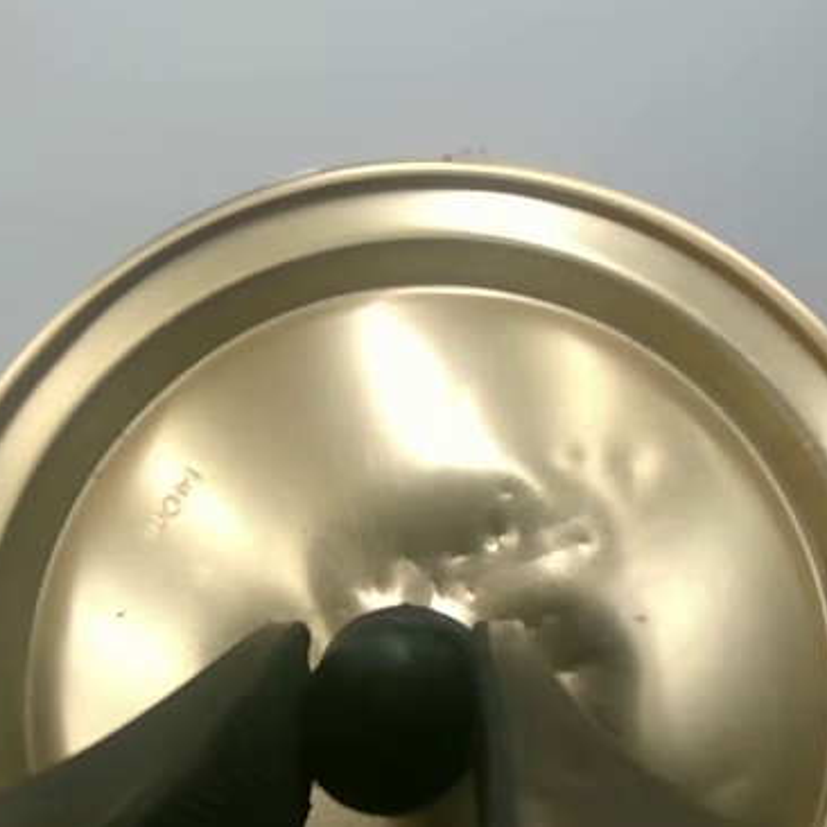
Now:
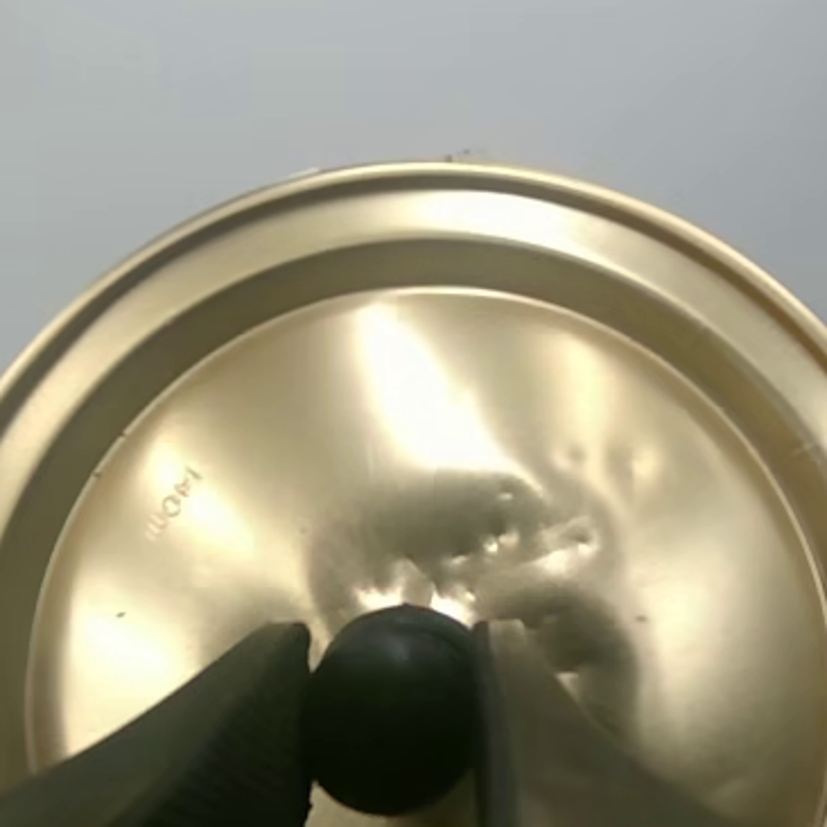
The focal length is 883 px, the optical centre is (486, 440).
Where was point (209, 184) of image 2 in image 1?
[213, 191]
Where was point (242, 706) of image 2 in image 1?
on the gripper
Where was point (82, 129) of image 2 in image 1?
[88, 137]
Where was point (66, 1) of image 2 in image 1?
[73, 9]
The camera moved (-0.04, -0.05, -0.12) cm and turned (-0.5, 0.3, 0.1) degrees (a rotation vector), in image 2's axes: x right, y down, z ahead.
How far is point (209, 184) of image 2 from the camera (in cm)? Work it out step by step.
Same point in image 1: (213, 191)
Lens distortion: small
Corrected for the turn = (213, 191) rotated by (0.5, -0.3, -0.1) degrees = (207, 183)
Parallax in x = 207 - 209 = -2 px, too small to triangulate
Estimated depth ≈ 44.2 cm
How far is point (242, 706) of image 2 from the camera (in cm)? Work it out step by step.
Same point in image 1: it moves with the camera, so can't triangulate
Estimated depth ≈ 9.7 cm
